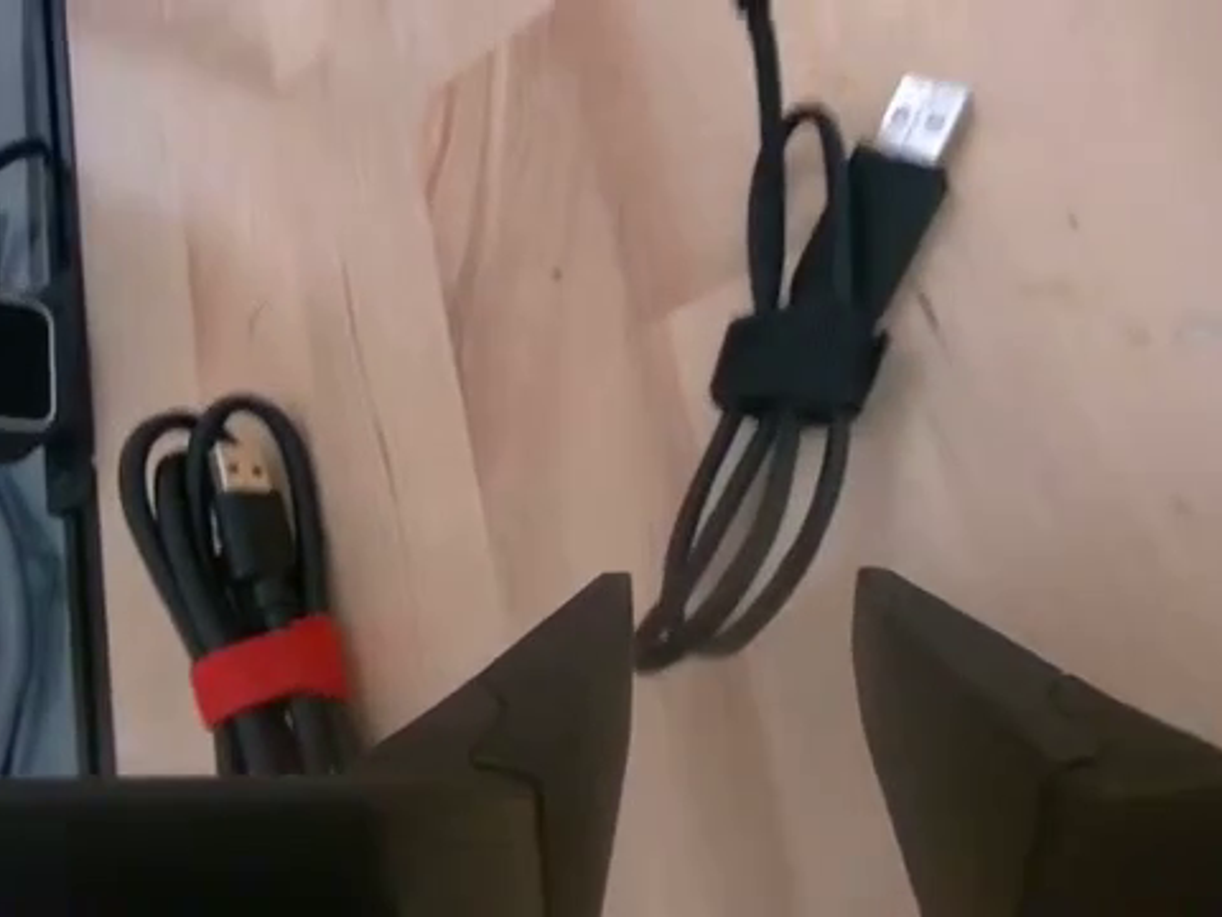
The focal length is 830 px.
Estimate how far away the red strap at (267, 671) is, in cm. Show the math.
Physical size ≈ 1.4 cm
Edge pixels: (259, 634), (274, 701)
Apparent size = sqrt((274 - 259)^2 + (701 - 634)^2) = 69 px
Depth = focal length * physical size / apparent size = 830 * 1.4 / 69 = 16.8 cm
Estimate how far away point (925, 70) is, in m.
0.135
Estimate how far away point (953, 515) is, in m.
0.125
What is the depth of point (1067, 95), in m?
0.123
